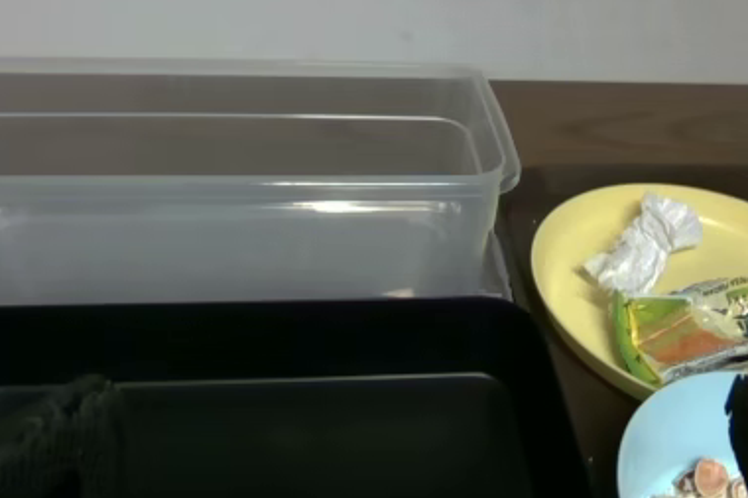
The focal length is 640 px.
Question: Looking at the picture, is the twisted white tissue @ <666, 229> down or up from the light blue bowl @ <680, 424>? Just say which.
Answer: up

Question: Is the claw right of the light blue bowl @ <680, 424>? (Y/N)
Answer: N

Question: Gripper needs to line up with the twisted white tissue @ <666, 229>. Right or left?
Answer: right

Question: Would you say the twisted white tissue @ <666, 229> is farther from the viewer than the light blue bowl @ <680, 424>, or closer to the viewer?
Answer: farther

